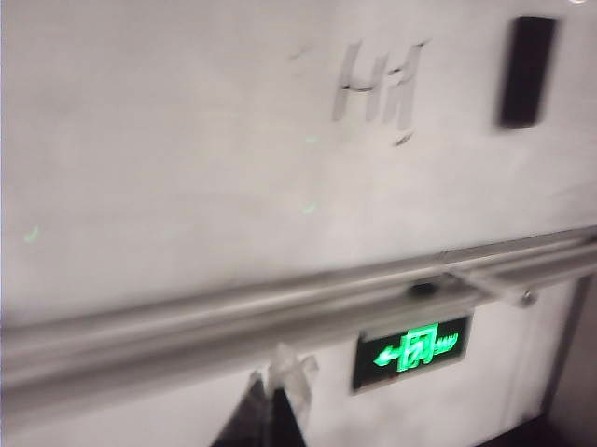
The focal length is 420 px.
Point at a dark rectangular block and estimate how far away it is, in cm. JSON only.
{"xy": [527, 71], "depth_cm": 50.0}
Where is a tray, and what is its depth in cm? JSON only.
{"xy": [187, 335], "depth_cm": 41.3}
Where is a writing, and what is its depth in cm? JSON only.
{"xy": [378, 84], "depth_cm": 42.9}
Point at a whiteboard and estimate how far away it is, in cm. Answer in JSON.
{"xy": [187, 140], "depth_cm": 35.7}
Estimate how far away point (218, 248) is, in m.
0.41
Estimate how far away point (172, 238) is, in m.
0.38
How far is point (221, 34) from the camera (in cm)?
34.0
